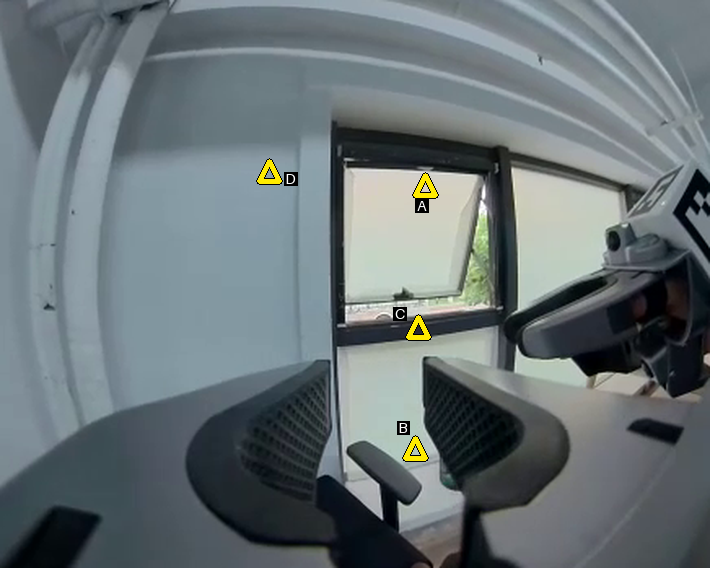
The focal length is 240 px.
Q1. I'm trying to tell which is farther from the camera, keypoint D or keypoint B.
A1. Keypoint B.

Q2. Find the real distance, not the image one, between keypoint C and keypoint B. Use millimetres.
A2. Around 739 millimetres.

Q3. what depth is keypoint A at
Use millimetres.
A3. Around 1160 millimetres.

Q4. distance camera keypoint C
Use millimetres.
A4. Around 1095 millimetres.

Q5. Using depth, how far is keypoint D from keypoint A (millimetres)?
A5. Around 807 millimetres.

